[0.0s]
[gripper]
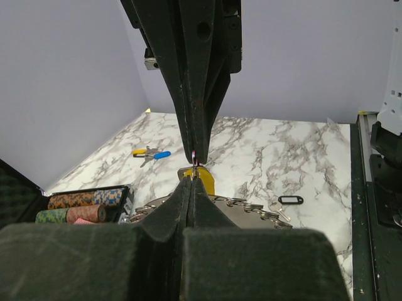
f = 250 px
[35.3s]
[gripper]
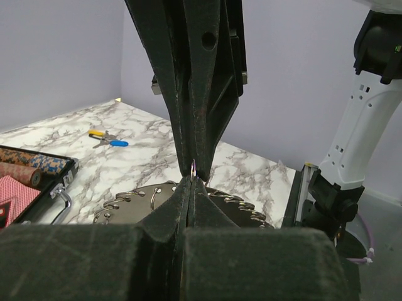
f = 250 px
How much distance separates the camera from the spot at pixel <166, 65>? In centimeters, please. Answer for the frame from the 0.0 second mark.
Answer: ~14.4 cm
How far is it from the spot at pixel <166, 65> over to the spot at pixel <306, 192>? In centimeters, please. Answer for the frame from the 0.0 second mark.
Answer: ~44.5 cm
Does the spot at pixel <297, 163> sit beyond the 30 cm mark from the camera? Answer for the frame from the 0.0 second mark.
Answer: yep
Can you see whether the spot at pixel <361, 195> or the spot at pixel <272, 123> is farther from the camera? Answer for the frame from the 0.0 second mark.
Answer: the spot at pixel <272, 123>
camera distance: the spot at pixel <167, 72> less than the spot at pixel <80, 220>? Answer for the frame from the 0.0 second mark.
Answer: yep
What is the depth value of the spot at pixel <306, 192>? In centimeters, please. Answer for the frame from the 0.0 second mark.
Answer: ~50.0 cm
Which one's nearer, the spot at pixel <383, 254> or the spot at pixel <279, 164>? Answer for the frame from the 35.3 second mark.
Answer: the spot at pixel <383, 254>
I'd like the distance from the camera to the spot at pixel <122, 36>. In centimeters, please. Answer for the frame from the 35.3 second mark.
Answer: ~87.1 cm
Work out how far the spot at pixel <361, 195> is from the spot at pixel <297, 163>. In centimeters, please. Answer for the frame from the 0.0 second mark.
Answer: ~14.6 cm
